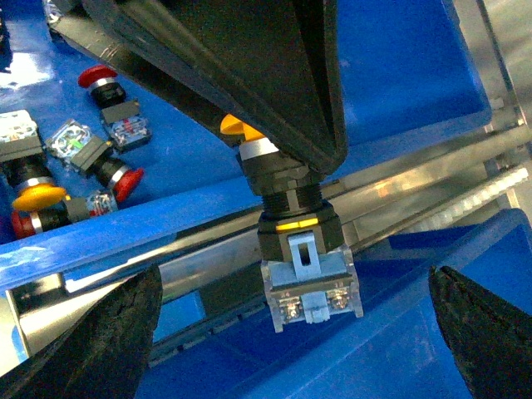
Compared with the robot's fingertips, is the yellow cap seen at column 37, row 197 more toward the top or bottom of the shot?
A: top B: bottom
A: top
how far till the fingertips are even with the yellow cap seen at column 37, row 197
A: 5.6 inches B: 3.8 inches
A: 5.6 inches
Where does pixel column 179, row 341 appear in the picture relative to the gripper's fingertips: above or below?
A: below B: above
A: below
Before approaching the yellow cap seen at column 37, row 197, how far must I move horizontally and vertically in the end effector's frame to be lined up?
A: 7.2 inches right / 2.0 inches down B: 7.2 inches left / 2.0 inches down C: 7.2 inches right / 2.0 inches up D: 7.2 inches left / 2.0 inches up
B: 7.2 inches left / 2.0 inches down
